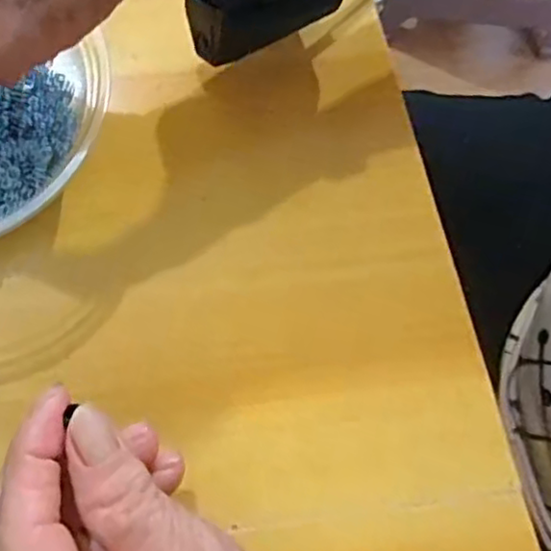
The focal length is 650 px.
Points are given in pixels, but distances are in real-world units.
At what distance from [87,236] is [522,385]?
9.38 inches

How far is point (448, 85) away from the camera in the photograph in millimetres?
942

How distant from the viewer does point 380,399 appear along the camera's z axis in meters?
0.285

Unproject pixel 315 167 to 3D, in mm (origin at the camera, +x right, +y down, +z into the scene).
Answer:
(17, -52, 307)

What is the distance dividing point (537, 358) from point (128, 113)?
0.238 m

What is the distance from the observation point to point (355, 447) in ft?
0.912

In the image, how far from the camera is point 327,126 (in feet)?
1.026

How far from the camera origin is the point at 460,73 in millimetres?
936

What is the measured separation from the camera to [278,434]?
0.274 m

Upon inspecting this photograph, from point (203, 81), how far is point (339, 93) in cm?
6.7

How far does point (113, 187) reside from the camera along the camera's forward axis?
0.287 meters

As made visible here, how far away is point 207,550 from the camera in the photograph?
0.652ft

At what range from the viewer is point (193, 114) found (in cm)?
30.1

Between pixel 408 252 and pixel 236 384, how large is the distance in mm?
95

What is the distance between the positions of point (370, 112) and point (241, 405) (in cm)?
14.8

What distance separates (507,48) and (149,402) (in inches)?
32.86

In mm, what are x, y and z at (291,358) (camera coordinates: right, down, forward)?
(4, 31, 284)

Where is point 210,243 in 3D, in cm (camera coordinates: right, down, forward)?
(-3.0, -1.5, 28.9)
